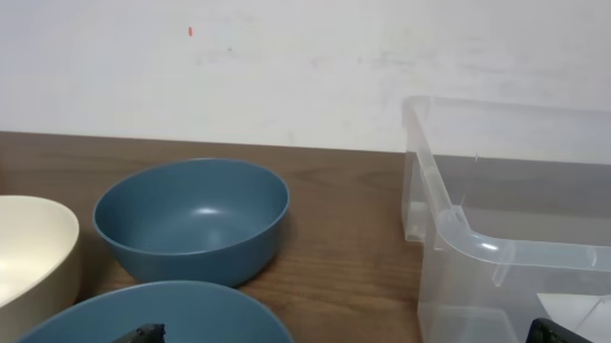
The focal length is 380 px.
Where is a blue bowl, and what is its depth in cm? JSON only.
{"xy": [188, 218], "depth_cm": 40.1}
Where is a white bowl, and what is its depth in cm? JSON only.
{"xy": [21, 226], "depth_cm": 33.3}
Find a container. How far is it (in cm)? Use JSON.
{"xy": [556, 194], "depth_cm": 45.8}
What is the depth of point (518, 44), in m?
0.520
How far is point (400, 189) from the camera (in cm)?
50.6
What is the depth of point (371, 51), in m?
0.527
